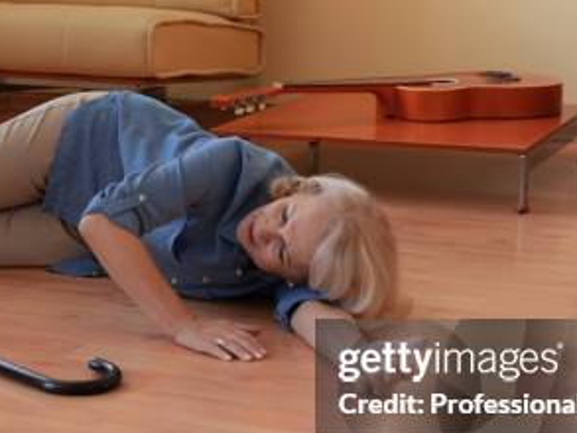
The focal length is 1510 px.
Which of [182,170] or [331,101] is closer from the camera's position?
[182,170]

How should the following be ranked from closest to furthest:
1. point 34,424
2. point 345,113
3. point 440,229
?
point 34,424 → point 440,229 → point 345,113

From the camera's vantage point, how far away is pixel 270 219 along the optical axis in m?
2.46

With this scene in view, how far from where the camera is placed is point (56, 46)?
426cm

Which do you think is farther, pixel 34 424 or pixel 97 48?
pixel 97 48

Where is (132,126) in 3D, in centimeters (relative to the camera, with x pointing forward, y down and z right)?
(277, -17, -29)

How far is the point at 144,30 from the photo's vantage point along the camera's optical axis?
13.7 feet

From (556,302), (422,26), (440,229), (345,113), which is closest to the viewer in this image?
(556,302)

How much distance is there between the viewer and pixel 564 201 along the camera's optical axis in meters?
3.85

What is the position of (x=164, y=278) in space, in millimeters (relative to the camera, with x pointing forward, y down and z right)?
(2686, 111, -222)

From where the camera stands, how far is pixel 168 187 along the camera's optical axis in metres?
2.47

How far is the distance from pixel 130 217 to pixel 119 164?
13.9 inches

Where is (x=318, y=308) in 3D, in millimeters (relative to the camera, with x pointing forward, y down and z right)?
(2475, 150, 48)

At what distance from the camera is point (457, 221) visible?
142 inches

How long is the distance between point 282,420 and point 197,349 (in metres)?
0.33

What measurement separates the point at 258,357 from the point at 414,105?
1.69 meters

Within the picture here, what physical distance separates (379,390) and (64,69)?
7.33 feet

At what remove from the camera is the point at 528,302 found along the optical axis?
286 cm

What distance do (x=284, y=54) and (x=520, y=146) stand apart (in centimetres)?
167

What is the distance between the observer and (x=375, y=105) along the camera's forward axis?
14.2 feet

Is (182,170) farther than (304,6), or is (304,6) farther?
(304,6)

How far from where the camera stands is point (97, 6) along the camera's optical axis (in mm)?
4671

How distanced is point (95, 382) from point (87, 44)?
6.86 feet
